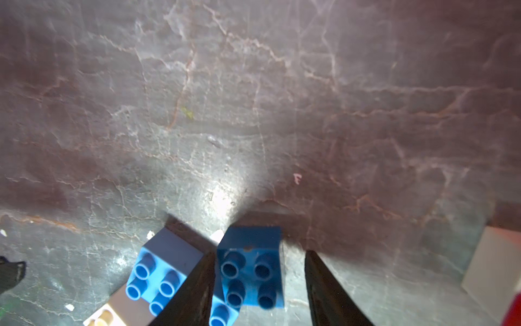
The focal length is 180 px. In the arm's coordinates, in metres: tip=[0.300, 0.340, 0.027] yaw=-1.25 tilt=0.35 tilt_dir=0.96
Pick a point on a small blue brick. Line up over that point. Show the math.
Small blue brick: at (251, 268)
Spot straight below the gripper: (258, 264)
Error right in the image ≈ -0.003 m
Error up in the image ≈ 0.001 m
Image right, in the arm's axes = (cos(yaw), sin(yaw)) = (cos(-1.25), sin(-1.25)) = (0.315, -0.949)
Image up, in the arm's axes = (-sin(yaw), cos(yaw)) = (0.949, 0.315)
Move = error right × image right + error up × image up = -0.003 × (0.315, -0.949) + 0.001 × (0.949, 0.315) = (0.000, 0.003) m
Goal = tip + move = (0.300, 0.340) + (0.000, 0.003) = (0.300, 0.343) m
Distance to move = √(0.000² + 0.003²) = 0.003 m
Already lined up (within 0.02 m)? 0.003 < 0.02, so yes
